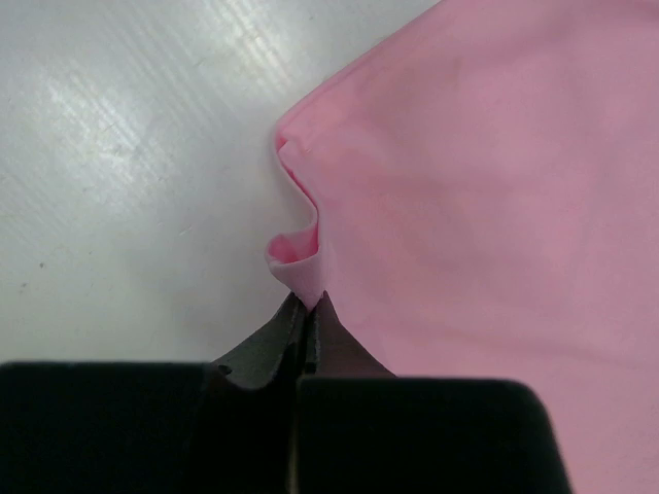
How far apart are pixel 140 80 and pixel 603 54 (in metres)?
0.27

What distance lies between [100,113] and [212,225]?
7.9cm

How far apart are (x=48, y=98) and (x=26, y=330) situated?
12.9cm

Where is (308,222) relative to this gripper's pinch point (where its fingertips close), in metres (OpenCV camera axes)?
(-0.006, -0.034, 0.091)

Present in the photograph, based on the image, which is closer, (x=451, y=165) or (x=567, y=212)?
(x=451, y=165)

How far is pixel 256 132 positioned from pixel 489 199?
0.504 feet

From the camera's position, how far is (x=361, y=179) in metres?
0.24

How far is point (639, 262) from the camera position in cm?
30.7

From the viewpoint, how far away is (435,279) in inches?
10.76

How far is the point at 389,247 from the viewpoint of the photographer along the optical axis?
0.851ft

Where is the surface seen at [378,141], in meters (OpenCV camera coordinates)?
(0.029, -0.063, 0.233)

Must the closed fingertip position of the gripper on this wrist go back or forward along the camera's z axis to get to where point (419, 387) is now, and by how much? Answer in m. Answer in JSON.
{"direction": "back", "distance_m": 0.116}

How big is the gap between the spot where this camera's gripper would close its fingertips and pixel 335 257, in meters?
0.10

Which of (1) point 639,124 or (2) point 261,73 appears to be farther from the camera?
(1) point 639,124

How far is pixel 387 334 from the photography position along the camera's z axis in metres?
0.28

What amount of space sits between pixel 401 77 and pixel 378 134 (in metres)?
0.03

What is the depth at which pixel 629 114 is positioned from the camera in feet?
0.86

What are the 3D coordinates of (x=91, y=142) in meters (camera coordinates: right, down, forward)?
(-0.120, -0.054, 0.202)

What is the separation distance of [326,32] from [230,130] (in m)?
0.07

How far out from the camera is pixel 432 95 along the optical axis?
0.23m

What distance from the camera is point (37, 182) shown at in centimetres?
20.3

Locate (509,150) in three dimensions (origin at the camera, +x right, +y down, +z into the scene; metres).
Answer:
(0.114, -0.062, 0.253)

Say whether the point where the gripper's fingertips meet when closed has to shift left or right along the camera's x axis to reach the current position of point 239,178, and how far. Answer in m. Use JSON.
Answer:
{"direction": "left", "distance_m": 0.043}

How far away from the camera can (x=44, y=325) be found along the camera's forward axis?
227 mm

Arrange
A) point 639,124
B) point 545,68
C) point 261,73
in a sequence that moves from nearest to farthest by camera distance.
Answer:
point 261,73
point 545,68
point 639,124

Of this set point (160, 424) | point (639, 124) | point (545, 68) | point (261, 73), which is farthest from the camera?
point (639, 124)

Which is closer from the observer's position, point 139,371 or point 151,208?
point 139,371
